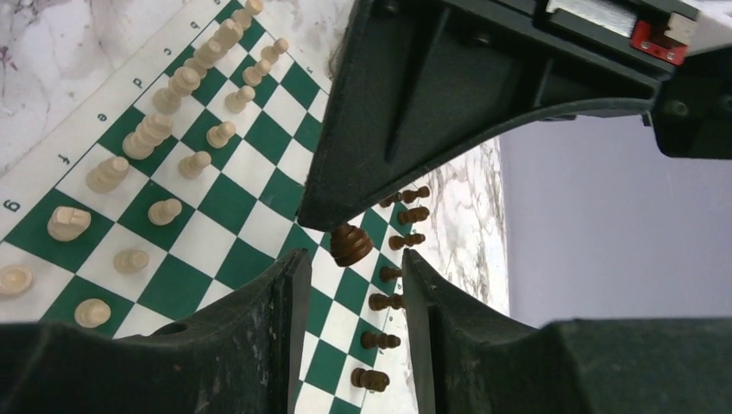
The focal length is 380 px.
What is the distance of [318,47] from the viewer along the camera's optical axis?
1.319 ft

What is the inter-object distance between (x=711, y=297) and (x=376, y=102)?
54.7 centimetres

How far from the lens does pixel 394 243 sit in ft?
1.37

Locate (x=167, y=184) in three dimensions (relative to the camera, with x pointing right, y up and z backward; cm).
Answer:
(-14.2, 1.8, -26.3)

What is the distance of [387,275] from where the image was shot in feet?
1.30

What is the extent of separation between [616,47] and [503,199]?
1.937 ft

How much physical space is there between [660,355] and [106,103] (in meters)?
0.30

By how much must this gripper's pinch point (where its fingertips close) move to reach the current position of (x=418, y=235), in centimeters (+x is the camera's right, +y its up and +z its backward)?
(5.9, -0.9, -25.1)

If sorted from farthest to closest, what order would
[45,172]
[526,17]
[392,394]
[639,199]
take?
[639,199] > [392,394] > [45,172] > [526,17]

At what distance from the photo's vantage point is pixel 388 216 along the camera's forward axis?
0.43 meters

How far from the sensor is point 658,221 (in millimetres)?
508

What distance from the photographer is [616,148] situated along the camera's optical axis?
1.887 feet

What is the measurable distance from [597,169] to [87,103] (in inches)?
25.40

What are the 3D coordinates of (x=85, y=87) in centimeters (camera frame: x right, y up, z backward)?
(-18.3, 7.9, -23.9)

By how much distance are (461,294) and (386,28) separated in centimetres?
7.8

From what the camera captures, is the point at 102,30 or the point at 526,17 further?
the point at 102,30

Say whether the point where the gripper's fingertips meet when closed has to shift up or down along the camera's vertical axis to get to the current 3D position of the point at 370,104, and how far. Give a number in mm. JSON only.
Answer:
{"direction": "up", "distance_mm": 51}

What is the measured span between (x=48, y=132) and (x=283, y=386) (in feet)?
0.75

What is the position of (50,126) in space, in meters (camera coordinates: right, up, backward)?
(-0.191, 0.050, -0.222)

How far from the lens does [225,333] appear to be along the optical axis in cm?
6.9

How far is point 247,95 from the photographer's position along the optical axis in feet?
0.97

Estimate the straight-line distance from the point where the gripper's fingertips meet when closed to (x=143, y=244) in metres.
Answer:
0.17

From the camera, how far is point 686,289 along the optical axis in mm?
465

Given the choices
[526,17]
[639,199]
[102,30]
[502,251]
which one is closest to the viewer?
[526,17]

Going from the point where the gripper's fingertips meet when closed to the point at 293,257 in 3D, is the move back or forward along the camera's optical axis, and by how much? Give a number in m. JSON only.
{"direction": "back", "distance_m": 0.019}

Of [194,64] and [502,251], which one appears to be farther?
[502,251]

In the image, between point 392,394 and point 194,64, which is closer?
point 194,64
